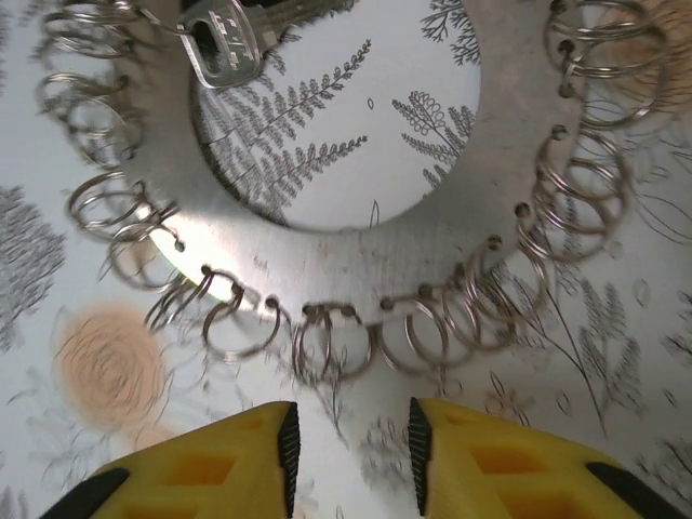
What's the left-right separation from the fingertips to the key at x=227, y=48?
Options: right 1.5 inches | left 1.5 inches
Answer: left 1.5 inches
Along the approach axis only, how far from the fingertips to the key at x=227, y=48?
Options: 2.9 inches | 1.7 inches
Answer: 2.9 inches
